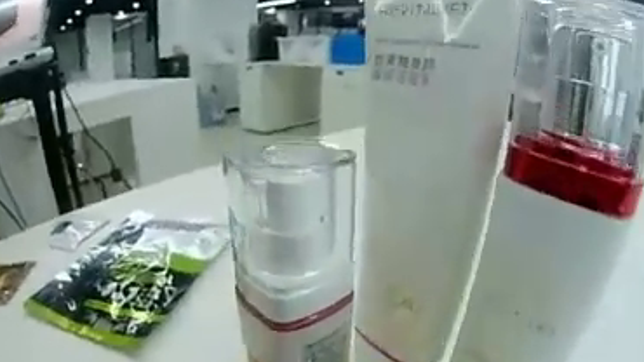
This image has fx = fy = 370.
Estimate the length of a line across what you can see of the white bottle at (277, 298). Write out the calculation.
Physical size ≈ 3.2 cm
Edge pixels: (237, 298), (352, 298)
Size in the image = 352 - 237 = 115 px
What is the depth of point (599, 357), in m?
0.165
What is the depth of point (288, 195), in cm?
8.4
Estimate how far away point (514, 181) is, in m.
0.080
